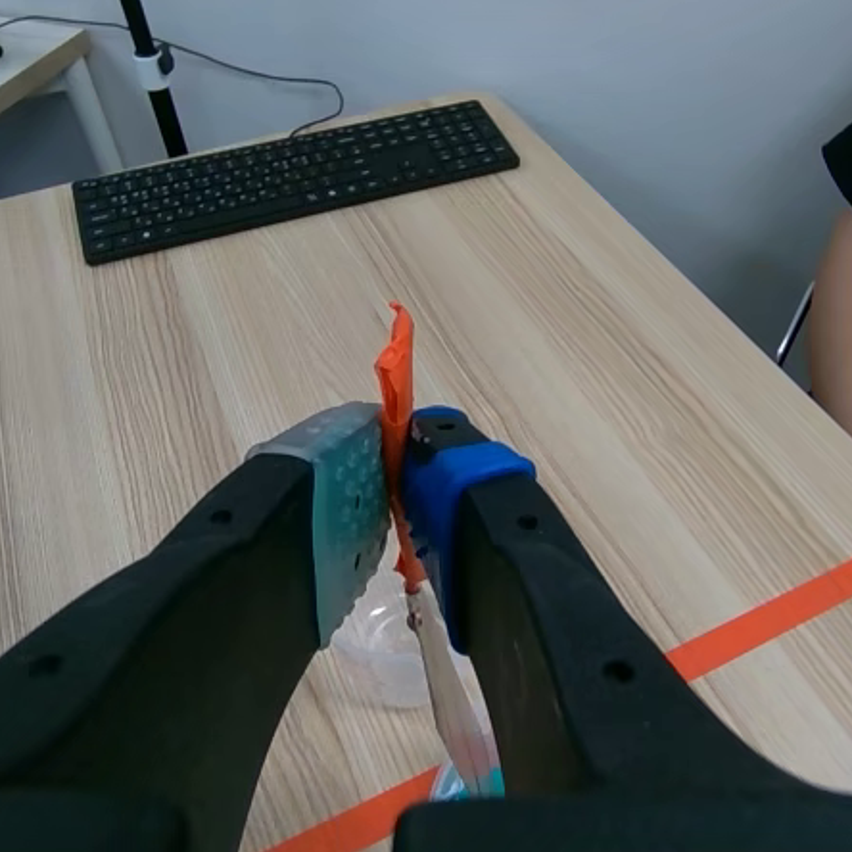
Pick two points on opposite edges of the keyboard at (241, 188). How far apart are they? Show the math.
Actual size ≈ 42.4 cm
Edge pixels: (78, 225), (499, 132)
Apparent size = √((499 - 78)² + (225 - 132)²) = 431 px
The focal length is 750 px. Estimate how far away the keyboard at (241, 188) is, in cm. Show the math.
Depth = focal length · actual size / apparent size = 750 · 42.4 / 431 = 73.8 cm
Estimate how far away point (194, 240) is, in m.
0.690
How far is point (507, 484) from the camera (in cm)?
10.2
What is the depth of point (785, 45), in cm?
75.3
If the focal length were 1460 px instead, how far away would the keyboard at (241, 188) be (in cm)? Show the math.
Depth = focal length · actual size / apparent size = 1460 · 42.4 / 431 = 143.6 cm
